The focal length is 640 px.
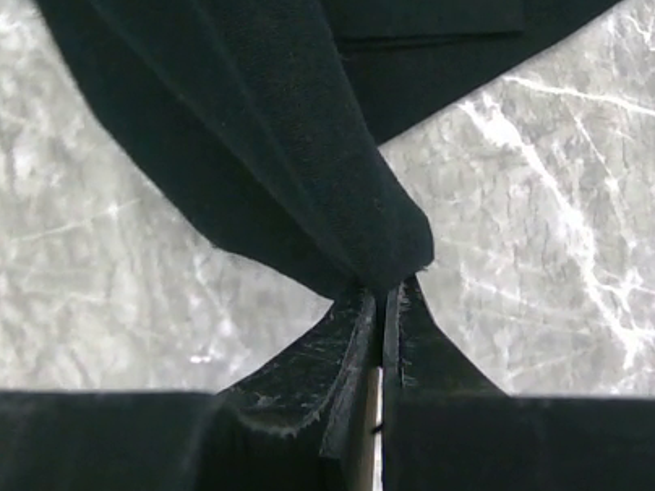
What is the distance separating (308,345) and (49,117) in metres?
0.24

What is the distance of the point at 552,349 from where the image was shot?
1.104ft

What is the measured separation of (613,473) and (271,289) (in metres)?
0.29

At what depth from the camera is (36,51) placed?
0.955 ft

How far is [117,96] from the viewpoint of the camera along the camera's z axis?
0.942 ft

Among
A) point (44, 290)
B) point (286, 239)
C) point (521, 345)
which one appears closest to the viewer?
point (286, 239)

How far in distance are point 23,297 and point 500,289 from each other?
22.9 cm

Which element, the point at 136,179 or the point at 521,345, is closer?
the point at 136,179

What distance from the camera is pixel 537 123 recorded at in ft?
1.02

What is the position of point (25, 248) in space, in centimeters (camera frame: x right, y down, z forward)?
(-13.7, 0.1, 30.9)

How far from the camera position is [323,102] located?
169 mm

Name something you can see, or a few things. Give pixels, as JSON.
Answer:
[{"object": "cloth", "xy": [266, 93]}]

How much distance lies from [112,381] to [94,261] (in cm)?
5.9

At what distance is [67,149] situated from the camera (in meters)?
0.30

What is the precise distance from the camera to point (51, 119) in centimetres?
29.8

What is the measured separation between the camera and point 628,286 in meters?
0.33

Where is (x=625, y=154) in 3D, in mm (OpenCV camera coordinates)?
(156, -47, 316)

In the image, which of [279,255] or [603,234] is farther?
[603,234]
